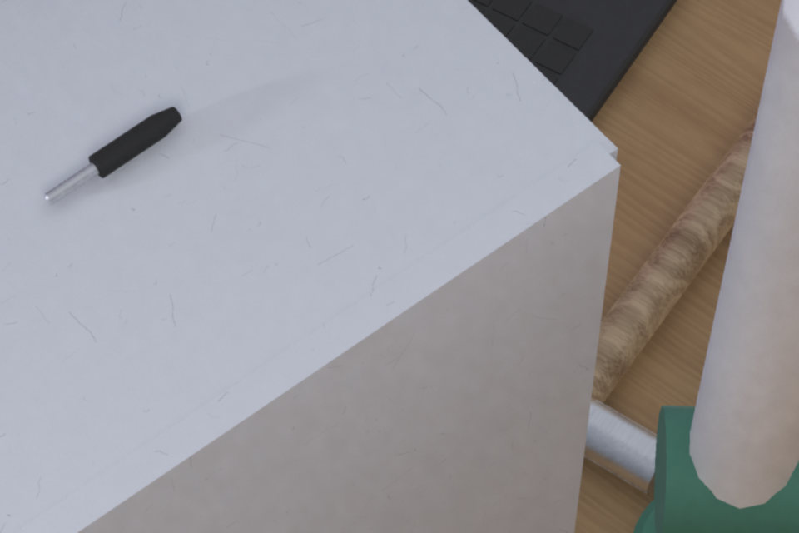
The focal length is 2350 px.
### Find the depth of the plug at column 119, row 151. Measure in centimeters.
Roughly 68.4 centimetres.

### What's the distance to pixel column 621, row 486 from the camera position, in centimeters?
Roughly 114.0 centimetres.

### Does pixel column 645, row 496 lie beyond 300 centimetres of the camera? Answer yes or no.
No.

### If I drew a straight line from pixel column 684, row 228 to the plug at column 119, row 151, how long would it be, in centimeters?
Roughly 55.2 centimetres.

### Is the distance from the camera to pixel column 648, row 423 smaller than the distance from the camera to pixel column 717, row 494? Answer yes or no.
No.

### what depth is pixel column 11, row 441 at
Measure in centimeters.
Roughly 64.2 centimetres.

### Is it the case that pixel column 684, row 228 lies farther from the camera than pixel column 137, row 281? Answer yes or no.
Yes.

### how far between pixel column 621, row 486 and pixel column 11, row 441
Measure in centimeters.
Roughly 54.4 centimetres.

